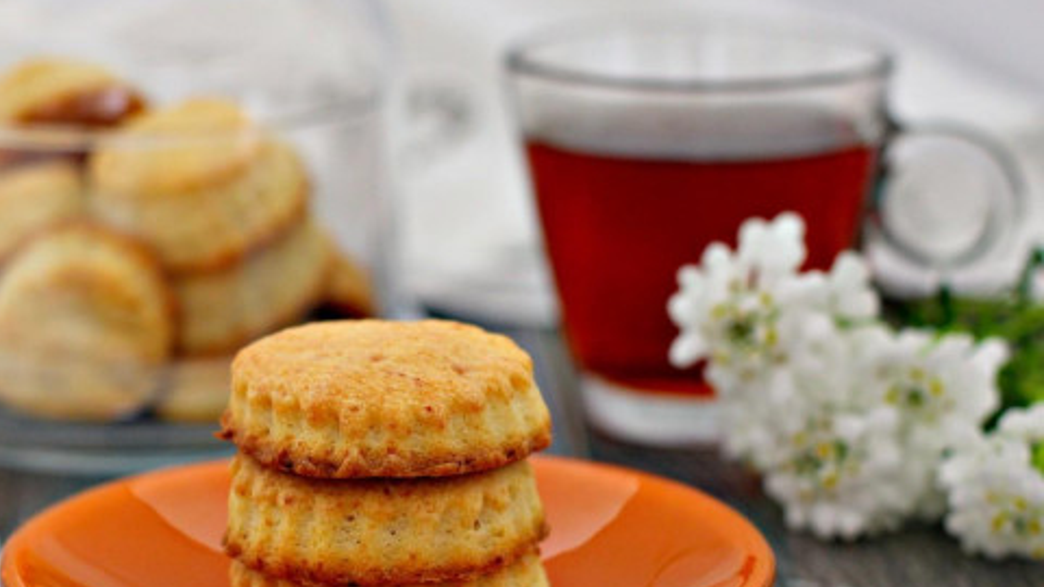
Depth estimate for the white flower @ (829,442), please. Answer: 576 mm
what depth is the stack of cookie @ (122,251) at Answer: 623 mm
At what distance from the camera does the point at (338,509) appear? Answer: 472 mm
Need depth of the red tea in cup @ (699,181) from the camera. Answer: 622 mm
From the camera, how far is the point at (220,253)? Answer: 623 mm
